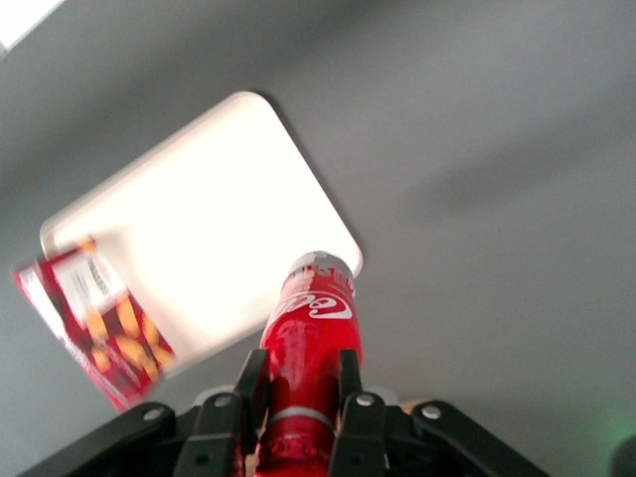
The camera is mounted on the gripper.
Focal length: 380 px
How far into the scene is the surface at 326,390, counting from the camera?
1) 552 mm
2) 270 mm
3) 132 mm
3

How far into the scene is the surface at 345,312, counting from the camera?
1) 171 mm
2) 330 mm
3) 639 mm
4) 1237 mm
1

How far into the scene is the surface at 331,366, counting from the camera?
1) 57 mm
2) 225 mm
3) 142 mm
4) 90 mm
3

How far into the scene is the surface at 608,345, counting from the camera?
1) 514 mm
2) 1080 mm
1

How far into the scene is the surface at 614,224, counting from the camera?
1) 163 mm
2) 784 mm
3) 464 mm
4) 275 mm
3

